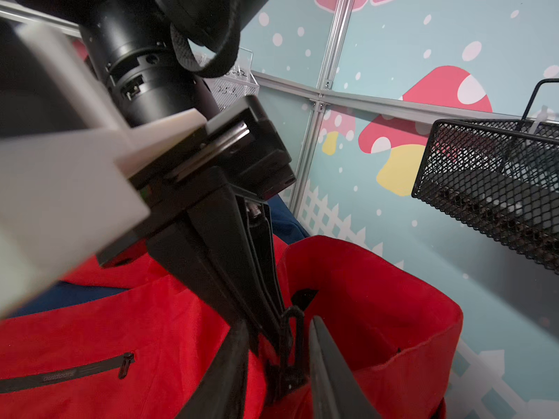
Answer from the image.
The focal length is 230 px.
Is the black zipper located on the left relative to the gripper in this image?
[1] No
[2] Yes
2
Vertically, in the tool's frame, how far is it from the tool tip's line to the black zipper?
[1] down 205 millimetres
[2] up 205 millimetres
1
What is the remaining forward travel for the fingers to reach the black zipper?
[1] 89 millimetres
[2] 173 millimetres
1
